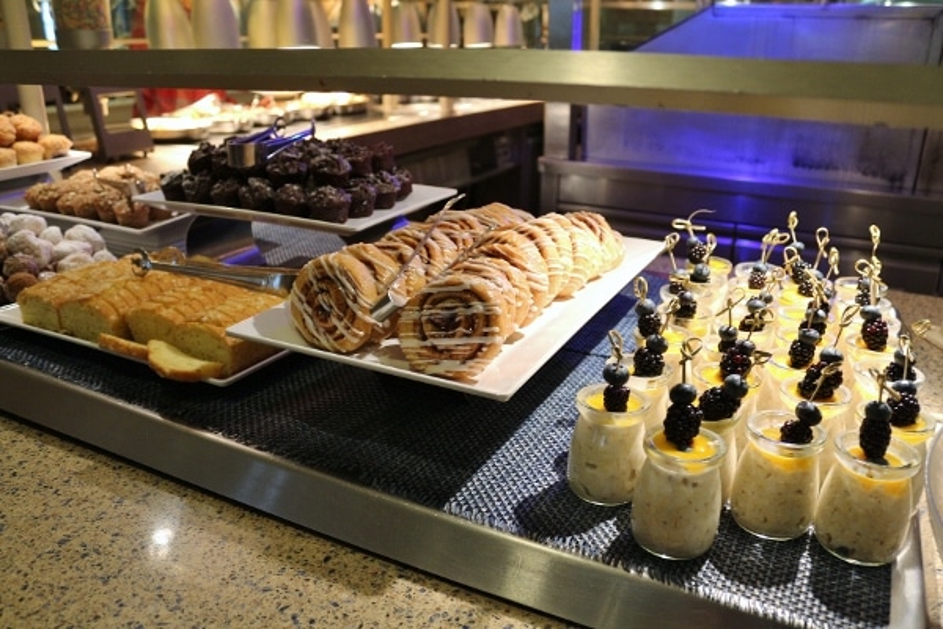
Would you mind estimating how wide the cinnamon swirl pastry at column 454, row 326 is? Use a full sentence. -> The cinnamon swirl pastry at column 454, row 326 measures 9.8 cm across.
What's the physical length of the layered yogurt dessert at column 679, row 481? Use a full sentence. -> The true length of the layered yogurt dessert at column 679, row 481, not its pixel size, is 13.2 cm.
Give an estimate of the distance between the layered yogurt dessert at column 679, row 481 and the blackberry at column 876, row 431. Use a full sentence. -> The layered yogurt dessert at column 679, row 481 and the blackberry at column 876, row 431 sit about 13.2 cm from each other.
